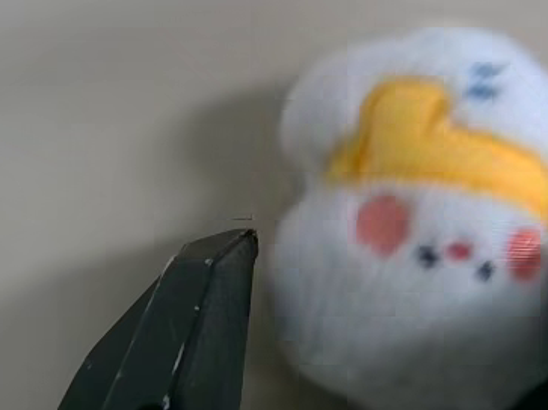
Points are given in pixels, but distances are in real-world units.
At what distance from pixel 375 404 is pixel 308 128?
45 mm

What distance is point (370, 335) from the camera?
0.085 meters

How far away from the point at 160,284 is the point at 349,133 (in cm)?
3.7

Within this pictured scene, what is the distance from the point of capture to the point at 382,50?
100 mm

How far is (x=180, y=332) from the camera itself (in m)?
0.071

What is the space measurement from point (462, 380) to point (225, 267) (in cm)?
3.9

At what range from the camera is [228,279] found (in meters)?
0.091

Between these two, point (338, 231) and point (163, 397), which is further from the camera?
point (338, 231)

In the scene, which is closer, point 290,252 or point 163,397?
point 163,397

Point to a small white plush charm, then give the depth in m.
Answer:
(429,273), 0.083 m

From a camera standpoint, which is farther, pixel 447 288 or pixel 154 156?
pixel 154 156

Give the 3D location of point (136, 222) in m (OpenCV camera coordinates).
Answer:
(-0.026, 0.003, 0.117)

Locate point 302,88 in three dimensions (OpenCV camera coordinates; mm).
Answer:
(5, -20, 103)

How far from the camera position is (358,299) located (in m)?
0.085

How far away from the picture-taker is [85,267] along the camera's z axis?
112 millimetres

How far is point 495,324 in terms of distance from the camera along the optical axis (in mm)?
84

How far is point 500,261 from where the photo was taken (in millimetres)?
83
